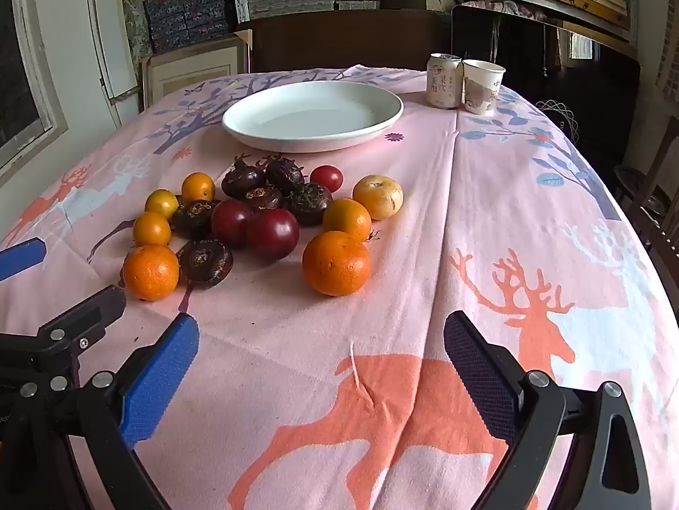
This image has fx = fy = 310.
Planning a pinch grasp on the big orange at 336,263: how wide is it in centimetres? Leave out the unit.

4.5

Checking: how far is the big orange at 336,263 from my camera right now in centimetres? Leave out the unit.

19.1

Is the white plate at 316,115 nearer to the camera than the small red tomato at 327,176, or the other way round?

small red tomato

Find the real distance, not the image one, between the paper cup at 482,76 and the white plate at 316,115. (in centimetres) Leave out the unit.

27.5

